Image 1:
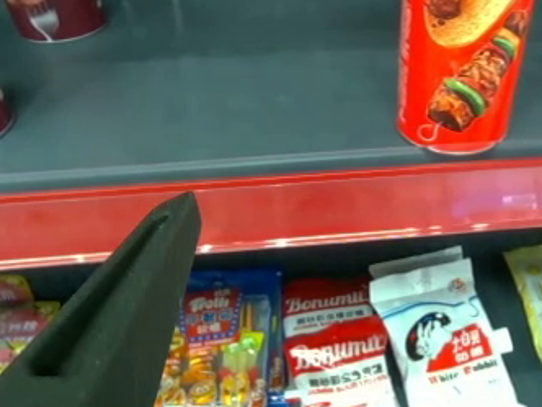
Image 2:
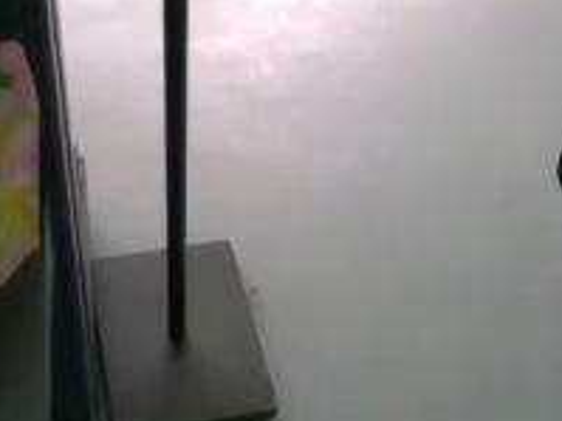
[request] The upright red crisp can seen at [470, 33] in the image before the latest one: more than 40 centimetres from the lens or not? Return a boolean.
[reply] false
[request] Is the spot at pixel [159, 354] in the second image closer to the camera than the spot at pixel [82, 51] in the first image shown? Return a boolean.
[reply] false
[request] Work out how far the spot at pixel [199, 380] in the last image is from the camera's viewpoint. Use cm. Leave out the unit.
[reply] 127.4
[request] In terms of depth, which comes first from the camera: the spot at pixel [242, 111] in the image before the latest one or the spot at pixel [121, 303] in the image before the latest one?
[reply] spot at pixel [121, 303] in the image before the latest one
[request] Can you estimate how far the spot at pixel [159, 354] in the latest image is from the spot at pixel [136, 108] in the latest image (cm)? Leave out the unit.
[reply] 53.9
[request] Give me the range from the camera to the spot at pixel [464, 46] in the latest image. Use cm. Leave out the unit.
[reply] 185.6
